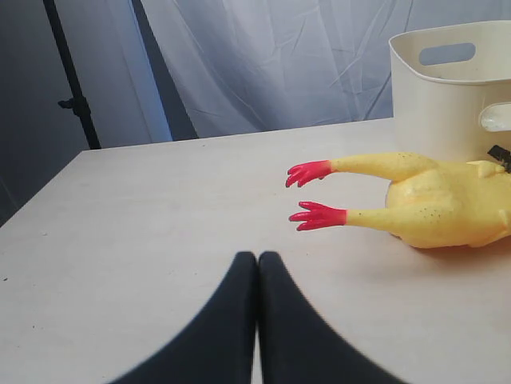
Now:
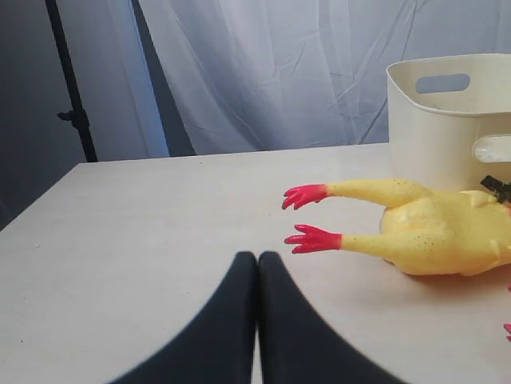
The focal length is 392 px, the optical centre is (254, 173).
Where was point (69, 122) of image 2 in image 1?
[70, 109]
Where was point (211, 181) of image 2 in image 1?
[215, 163]
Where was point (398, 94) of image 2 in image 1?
[401, 66]
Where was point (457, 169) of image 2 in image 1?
[463, 139]
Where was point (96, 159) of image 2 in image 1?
[98, 146]
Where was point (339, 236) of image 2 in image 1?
[344, 211]
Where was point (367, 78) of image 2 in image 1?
[370, 52]
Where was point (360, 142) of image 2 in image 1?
[364, 118]
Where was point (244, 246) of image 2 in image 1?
[249, 225]
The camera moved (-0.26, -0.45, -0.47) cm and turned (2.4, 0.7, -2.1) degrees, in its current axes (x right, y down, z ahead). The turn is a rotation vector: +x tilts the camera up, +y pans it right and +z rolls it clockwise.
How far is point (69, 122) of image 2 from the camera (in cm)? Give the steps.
Match in image 1: (70, 109)
Lens distortion: small
Corrected for the turn = (70, 109) rotated by (-2.4, -0.7, 2.1) degrees = (67, 119)
Disparity in y = 119 - 122 = -3 px, too small to triangulate
Depth by eye ≈ 85.1 cm
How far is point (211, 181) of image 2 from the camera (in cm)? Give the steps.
Match in image 1: (215, 163)
Lens distortion: small
Corrected for the turn = (215, 163) rotated by (-2.4, -0.7, 2.1) degrees = (210, 178)
Disparity in y = 178 - 181 = -3 px, too small to triangulate
Depth by eye ≈ 62.5 cm
